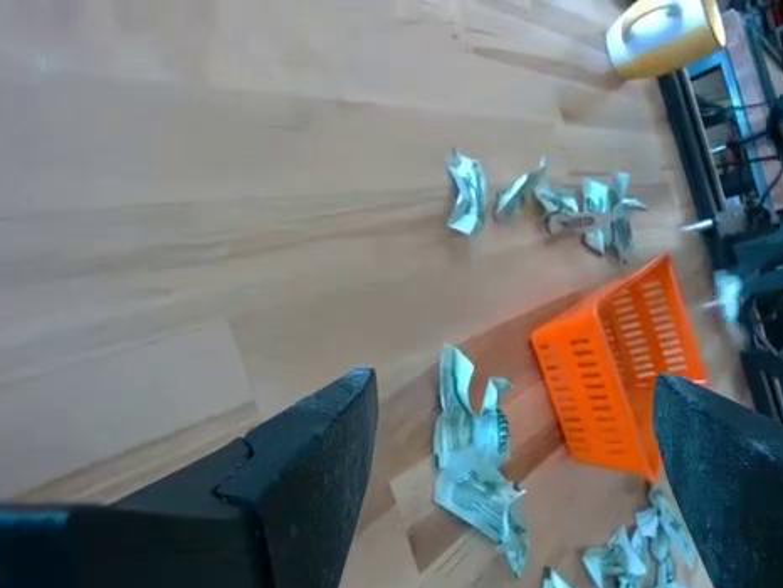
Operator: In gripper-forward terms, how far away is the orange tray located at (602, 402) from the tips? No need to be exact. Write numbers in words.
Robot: nineteen centimetres
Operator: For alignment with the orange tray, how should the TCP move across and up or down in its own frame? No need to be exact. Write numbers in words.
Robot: six centimetres right, eleven centimetres down
